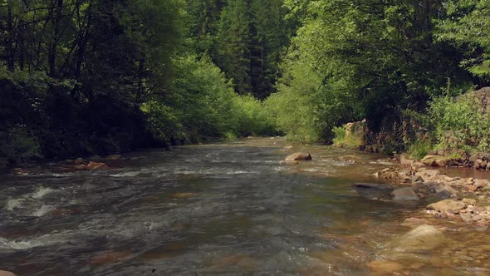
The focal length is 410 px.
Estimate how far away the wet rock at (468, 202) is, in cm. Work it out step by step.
Opposite edges: (461, 201), (476, 202)
Real size ≈ 33.3 cm
Apparent size = √((476 - 461)² + (202 - 201)²) = 15 px
Distance from the camera = focal length × real size / apparent size = 410 × 33.3 / 15 = 910.2 cm
